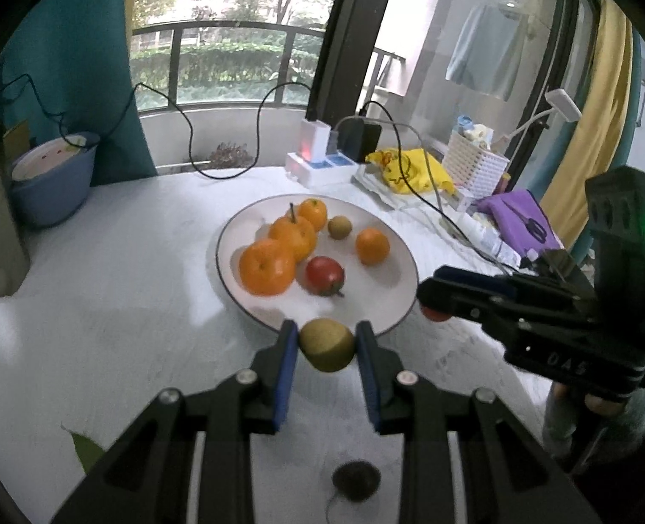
[request] i need the depth for point (419, 86)
In cm, please. No need to be exact. Don't use digits.
[reply] One hundred sixty-seven centimetres
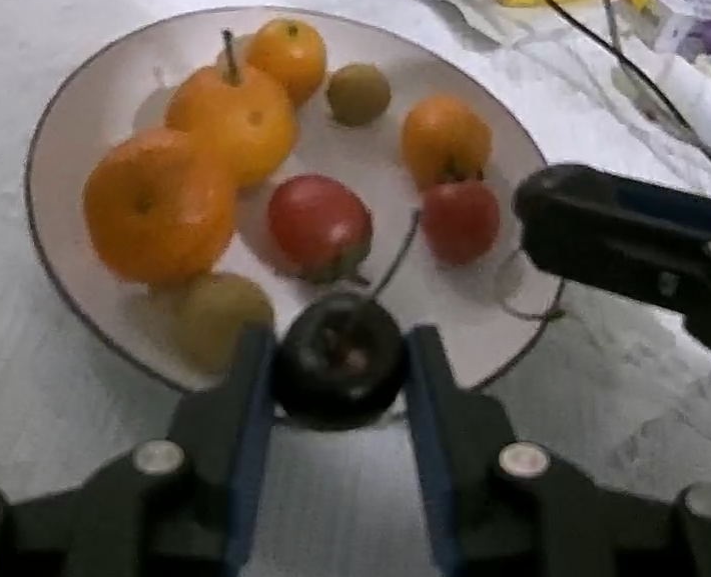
[request] i need the depth for the white plate at (60, 247)
In cm, please. No need to be exact. Don't use digits.
[reply] Fifteen centimetres
